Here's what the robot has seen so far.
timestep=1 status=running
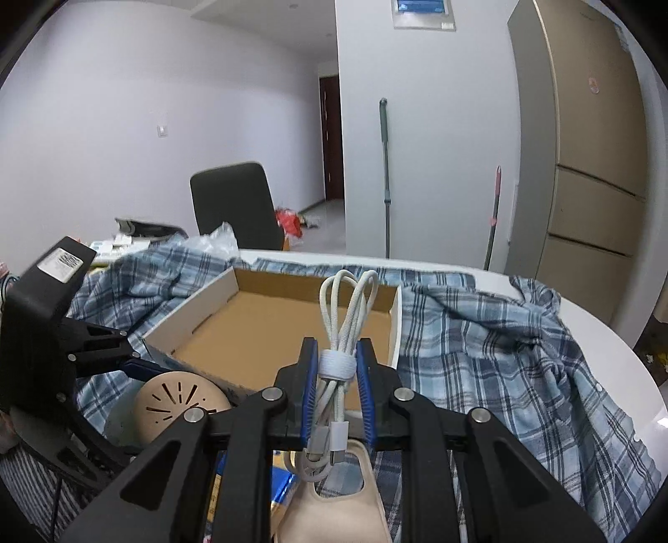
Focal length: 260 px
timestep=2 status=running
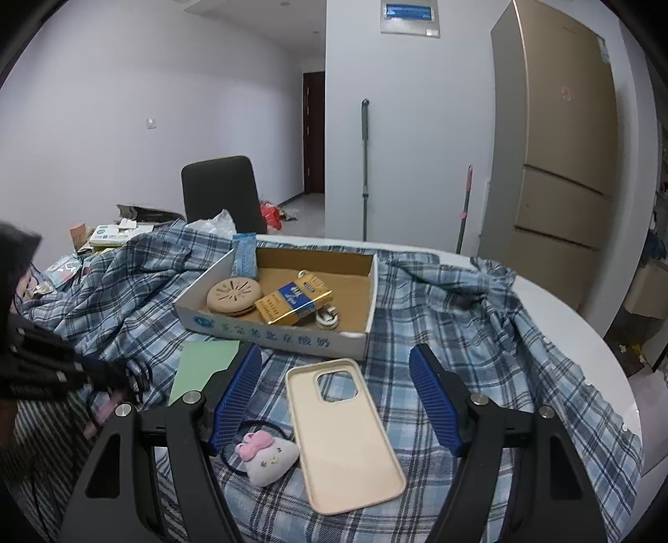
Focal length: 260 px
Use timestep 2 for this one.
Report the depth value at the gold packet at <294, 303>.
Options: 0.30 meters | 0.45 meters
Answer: 0.30 meters
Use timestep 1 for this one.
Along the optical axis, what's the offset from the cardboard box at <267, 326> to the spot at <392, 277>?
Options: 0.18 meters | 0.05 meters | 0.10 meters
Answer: 0.10 meters
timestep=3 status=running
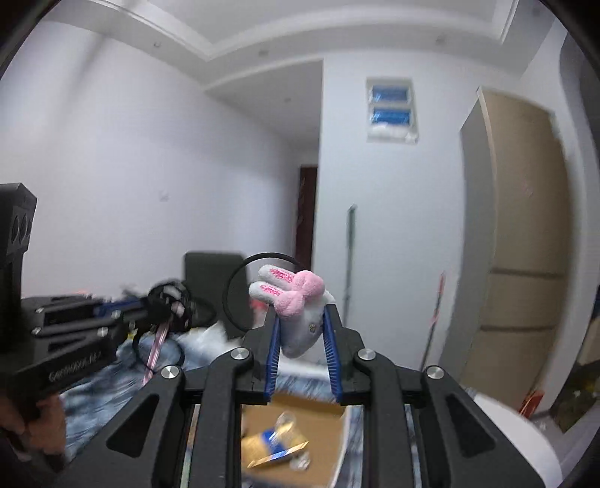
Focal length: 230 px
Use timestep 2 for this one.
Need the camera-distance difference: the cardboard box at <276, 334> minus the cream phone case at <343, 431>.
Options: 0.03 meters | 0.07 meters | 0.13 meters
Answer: 0.07 meters
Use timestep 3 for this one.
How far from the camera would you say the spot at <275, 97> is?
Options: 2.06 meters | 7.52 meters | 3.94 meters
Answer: 2.06 meters
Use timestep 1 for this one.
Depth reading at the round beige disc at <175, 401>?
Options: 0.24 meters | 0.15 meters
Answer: 0.15 meters
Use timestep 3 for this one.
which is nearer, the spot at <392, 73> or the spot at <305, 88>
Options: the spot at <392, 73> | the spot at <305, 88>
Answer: the spot at <392, 73>
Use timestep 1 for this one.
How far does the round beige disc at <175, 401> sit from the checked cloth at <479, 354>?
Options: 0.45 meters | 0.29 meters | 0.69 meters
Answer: 0.29 meters
